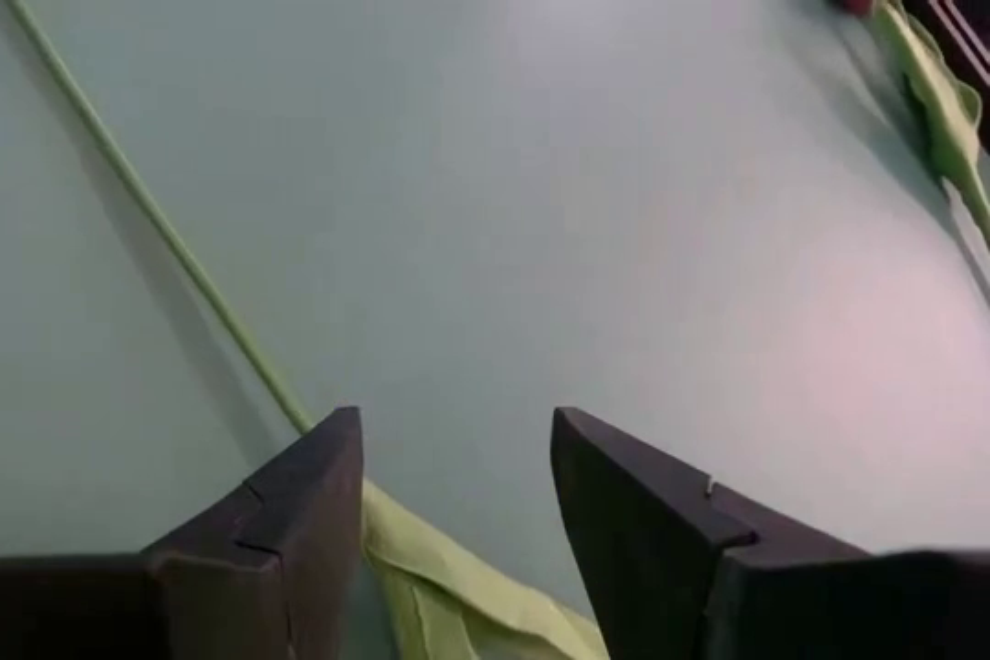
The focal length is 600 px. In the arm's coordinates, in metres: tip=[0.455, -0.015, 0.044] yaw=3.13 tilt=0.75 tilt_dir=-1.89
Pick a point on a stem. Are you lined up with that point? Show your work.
Stem: at (178, 246)
Spot straight below the gripper: (403, 465)
Gap right in the picture ≈ -0.062 m
Gap up in the picture ≈ 0.052 m
Picture right, in the arm's axes = (cos(yaw), sin(yaw)) = (cos(3.13), sin(3.13)) = (-1.000, 0.012)
Picture up, in the arm's axes = (-sin(yaw), cos(yaw)) = (-0.012, -1.000)
Move = gap right × picture right + gap up × picture up = -0.062 × (-1.000, 0.012) + 0.052 × (-0.012, -1.000) = (0.061, -0.053) m
Target = tip + move = (0.455, -0.015) + (0.061, -0.053) = (0.516, -0.068) m
Distance to move = √(0.061² + (-0.053)²) = 0.081 m
Lined up (within 0.02 m)? 0.081 ≥ 0.02, so no
